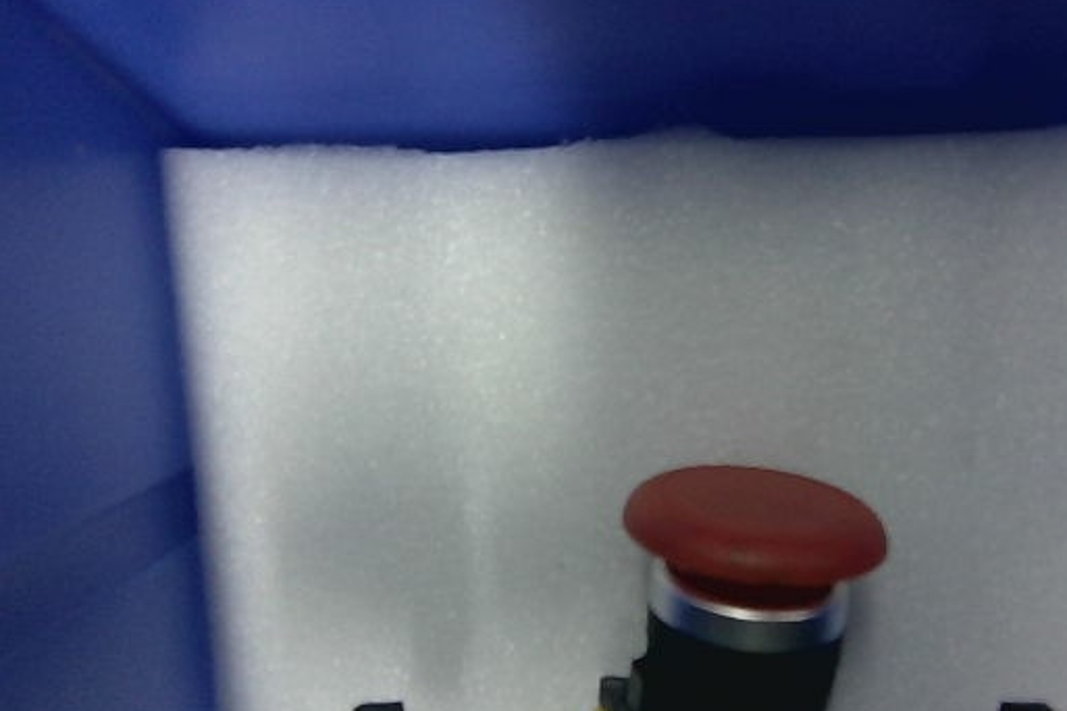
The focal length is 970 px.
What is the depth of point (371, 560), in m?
0.186
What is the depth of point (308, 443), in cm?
18.3
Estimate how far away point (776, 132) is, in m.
0.173
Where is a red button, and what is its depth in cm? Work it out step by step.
Position in the image: (770, 533)
Opposite edges: (624, 516), (885, 556)
Size in the image = sqrt((885 - 624)^2 + (556 - 516)^2) = 264 px
Real size: about 4.5 cm
Distance from the camera = focal length * real size / size in the image = 970 * 4.5 / 264 = 16.5 cm
